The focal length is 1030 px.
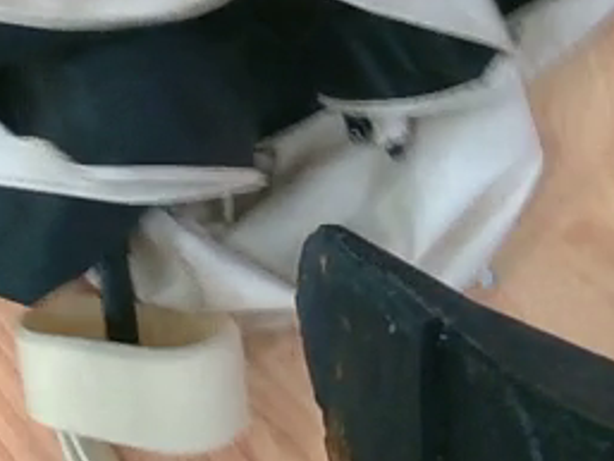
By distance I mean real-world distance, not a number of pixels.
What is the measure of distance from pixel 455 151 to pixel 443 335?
0.140 meters

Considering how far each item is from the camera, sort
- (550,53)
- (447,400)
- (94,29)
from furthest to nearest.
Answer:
1. (550,53)
2. (94,29)
3. (447,400)

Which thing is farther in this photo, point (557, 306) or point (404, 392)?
point (557, 306)

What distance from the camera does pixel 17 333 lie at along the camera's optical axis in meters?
0.234

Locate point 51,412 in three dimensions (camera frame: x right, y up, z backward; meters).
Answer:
(-0.057, -0.041, -0.229)

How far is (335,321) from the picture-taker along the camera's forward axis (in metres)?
0.136

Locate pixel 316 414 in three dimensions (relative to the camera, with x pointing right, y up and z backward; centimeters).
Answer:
(0.1, -4.3, -25.5)

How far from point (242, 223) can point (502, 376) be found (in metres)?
0.153

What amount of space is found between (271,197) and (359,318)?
119 millimetres

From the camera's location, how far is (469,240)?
24.6 cm

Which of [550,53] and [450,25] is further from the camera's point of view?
[550,53]

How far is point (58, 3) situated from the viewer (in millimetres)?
155

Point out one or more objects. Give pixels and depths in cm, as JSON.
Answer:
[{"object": "thin black shaft", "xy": [120, 302], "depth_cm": 21.7}]

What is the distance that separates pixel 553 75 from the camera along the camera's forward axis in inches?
9.60

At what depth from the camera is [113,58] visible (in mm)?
170

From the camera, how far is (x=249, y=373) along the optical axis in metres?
0.253

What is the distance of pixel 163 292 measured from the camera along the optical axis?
0.222 m
